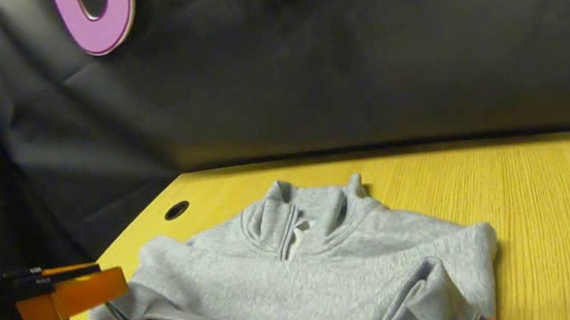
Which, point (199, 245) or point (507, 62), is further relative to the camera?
point (199, 245)

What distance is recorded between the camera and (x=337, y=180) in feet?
1.37

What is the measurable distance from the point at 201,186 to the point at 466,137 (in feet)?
1.45

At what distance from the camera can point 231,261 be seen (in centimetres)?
32.1

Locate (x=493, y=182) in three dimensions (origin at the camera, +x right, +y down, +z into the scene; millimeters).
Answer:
(210, 24, 288)

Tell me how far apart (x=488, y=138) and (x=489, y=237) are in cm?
20.3

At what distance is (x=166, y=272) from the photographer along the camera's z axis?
1.087 feet

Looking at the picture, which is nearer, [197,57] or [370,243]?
[370,243]

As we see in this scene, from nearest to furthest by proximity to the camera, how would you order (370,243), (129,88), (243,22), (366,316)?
(366,316)
(370,243)
(243,22)
(129,88)

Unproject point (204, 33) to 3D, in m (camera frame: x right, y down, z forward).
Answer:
(-0.131, -0.208, 0.453)

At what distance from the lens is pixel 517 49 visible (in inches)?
11.05

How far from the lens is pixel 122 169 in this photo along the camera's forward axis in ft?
2.29

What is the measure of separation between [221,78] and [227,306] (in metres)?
0.35

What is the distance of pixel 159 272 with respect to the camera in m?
0.33

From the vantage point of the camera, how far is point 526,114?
0.31m

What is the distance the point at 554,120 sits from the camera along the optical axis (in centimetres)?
29.3

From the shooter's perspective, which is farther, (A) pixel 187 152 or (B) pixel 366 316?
(A) pixel 187 152

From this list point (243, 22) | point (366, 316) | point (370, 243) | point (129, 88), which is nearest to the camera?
point (366, 316)

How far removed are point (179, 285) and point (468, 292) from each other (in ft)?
0.89

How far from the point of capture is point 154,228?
543 millimetres

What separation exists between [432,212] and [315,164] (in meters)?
0.21

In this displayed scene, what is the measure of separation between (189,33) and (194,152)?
0.24m

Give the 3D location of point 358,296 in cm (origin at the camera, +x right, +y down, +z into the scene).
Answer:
(4.9, 11.4, 22.1)
